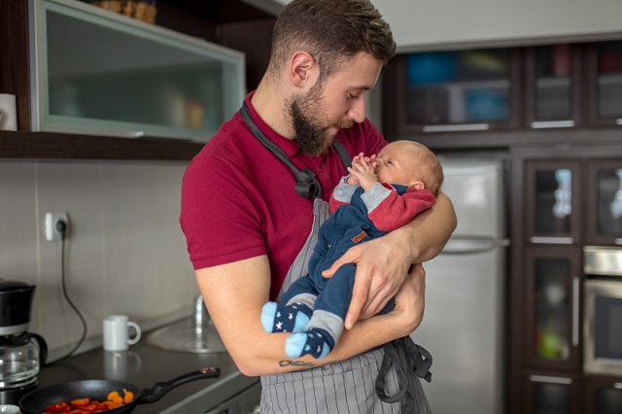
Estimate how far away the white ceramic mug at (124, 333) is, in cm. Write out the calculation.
Endpoints: (102, 333), (141, 333)
True size ≈ 13.5 cm
Size in the image = 141 − 102 = 39 px
Focal length ≈ 680 px
Depth = focal length × true size ÷ size in the image = 680 × 13.5 ÷ 39 = 235.4 cm
